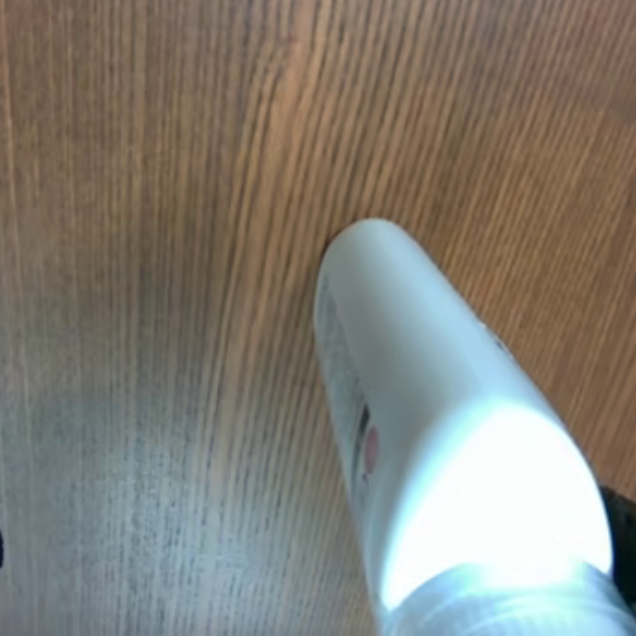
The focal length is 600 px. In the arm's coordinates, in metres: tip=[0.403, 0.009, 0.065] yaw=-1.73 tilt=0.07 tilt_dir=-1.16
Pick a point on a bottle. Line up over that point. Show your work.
Bottle: at (474, 496)
Going straight down, the gripper lands at: (267, 307)
Gap right in the picture ≈ 0.023 m
Gap up in the picture ≈ 0.018 m (as if seen from straight overhead; perspective puts the point's pixel below the landing spot)
Picture right, in the arm's axes = (cos(yaw), sin(yaw)) = (cos(-1.73), sin(-1.73)) = (-0.159, -0.987)
Picture up, in the arm's axes = (-sin(yaw), cos(yaw)) = (0.987, -0.159)
Move = gap right × picture right + gap up × picture up = 0.023 × (-0.159, -0.987) + 0.018 × (0.987, -0.159) = (0.014, -0.026) m
Goal = tip + move = (0.403, 0.009) + (0.014, -0.026) = (0.417, -0.017) m
Distance to move = √(0.014² + (-0.026)²) = 0.030 m
Already lined up (within 0.02 m)? 0.030 ≥ 0.02, so no
